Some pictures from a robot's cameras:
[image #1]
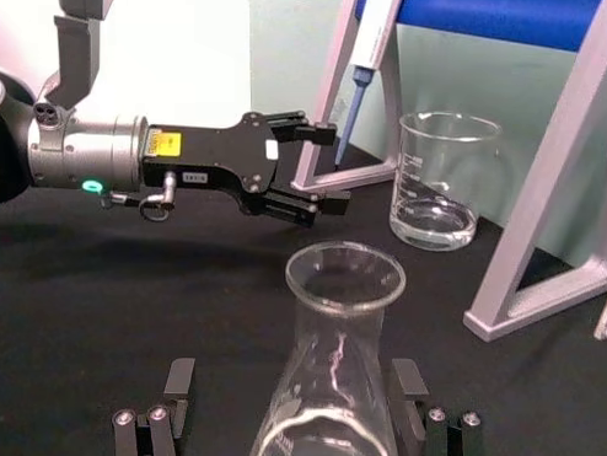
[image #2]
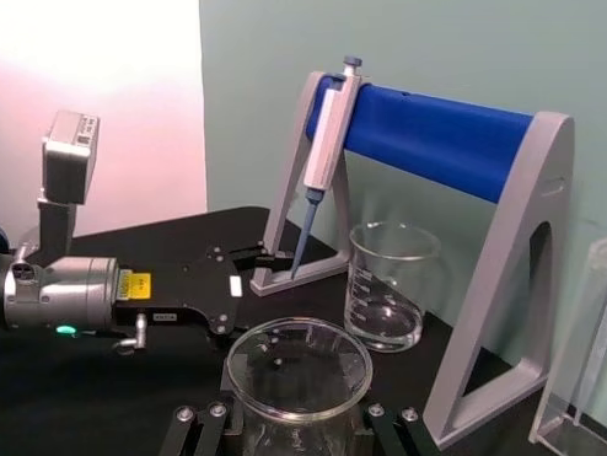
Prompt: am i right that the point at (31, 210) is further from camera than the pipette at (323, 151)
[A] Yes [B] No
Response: [A]

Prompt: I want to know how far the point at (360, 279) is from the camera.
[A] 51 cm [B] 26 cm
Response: [A]

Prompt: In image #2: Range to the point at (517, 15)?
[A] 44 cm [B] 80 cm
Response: [A]

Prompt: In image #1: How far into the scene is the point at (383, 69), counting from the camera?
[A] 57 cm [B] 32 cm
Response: [A]

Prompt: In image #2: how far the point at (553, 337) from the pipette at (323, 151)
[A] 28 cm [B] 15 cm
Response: [A]

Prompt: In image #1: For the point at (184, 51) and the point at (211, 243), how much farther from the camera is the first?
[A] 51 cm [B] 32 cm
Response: [A]

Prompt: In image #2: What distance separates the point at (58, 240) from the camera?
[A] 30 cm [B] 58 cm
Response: [A]

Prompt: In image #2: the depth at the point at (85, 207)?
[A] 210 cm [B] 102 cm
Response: [B]

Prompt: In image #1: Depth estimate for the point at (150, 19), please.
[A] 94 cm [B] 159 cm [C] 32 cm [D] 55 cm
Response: [A]

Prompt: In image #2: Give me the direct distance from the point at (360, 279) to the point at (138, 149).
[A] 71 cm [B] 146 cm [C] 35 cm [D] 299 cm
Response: [A]

